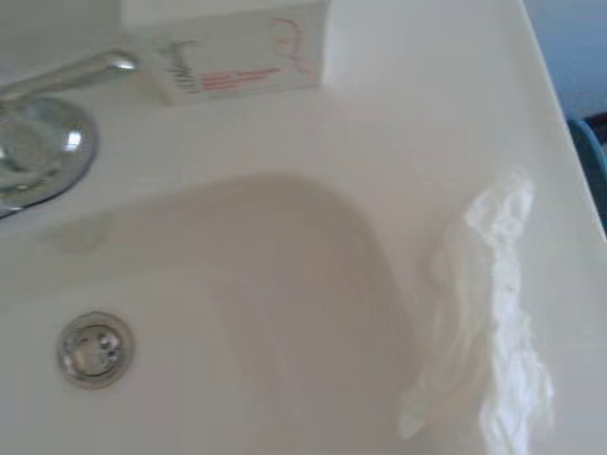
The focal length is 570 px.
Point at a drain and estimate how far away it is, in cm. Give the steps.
Pixel: (94, 348)
Endpoints: (95, 311), (95, 388)
Size in pixels = 388 - 311 = 77 px
Physical size: about 5.2 cm
Distance = focal length * physical size / size in pixels = 570 * 5.2 / 77 = 38.5 cm
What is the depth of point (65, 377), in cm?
39.1
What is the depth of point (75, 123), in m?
0.402
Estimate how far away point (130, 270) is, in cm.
40.0
